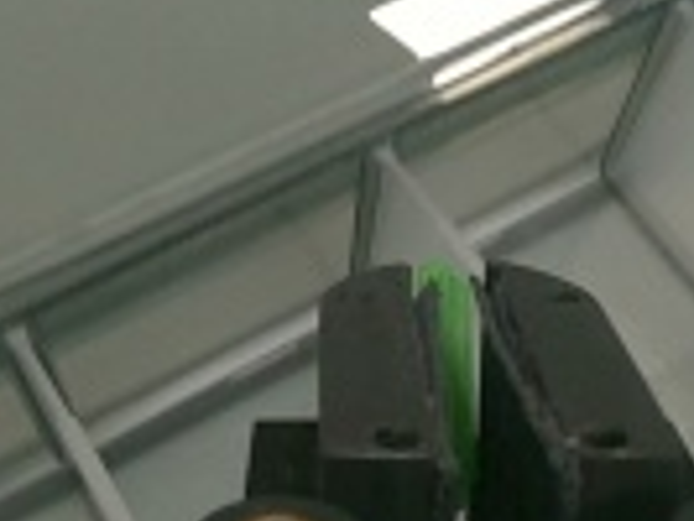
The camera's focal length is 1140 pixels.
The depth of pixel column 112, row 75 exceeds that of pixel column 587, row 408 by 108 millimeters.
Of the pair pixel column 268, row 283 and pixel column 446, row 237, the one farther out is pixel column 268, row 283.
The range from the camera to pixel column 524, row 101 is 153 millimeters.
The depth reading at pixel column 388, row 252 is 152 millimeters.
